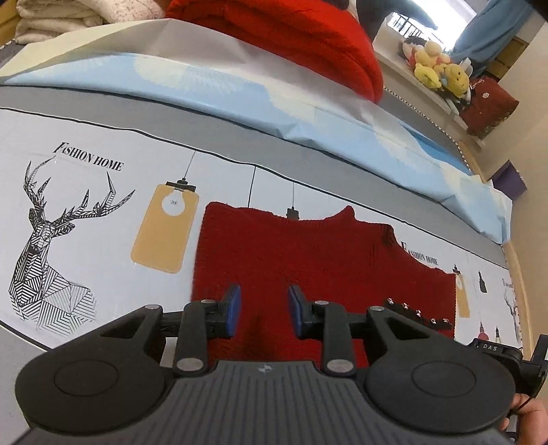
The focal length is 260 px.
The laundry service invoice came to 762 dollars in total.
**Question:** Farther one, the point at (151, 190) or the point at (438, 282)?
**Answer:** The more distant is the point at (438, 282).

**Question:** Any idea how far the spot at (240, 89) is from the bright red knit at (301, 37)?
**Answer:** About 17.9 centimetres apart.

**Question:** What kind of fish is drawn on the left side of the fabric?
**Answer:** It's a deer with antlers, not a fish

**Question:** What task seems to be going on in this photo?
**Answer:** Folding or handling a cloth item

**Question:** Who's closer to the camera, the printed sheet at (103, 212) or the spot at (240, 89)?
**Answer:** It's the printed sheet.

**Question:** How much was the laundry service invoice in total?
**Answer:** The laundry service invoice was 762 dollars.

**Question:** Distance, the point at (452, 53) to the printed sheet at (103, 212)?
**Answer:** Around 210.2 centimetres, point to point.

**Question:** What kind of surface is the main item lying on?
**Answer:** A bed-like surface with a printed cover

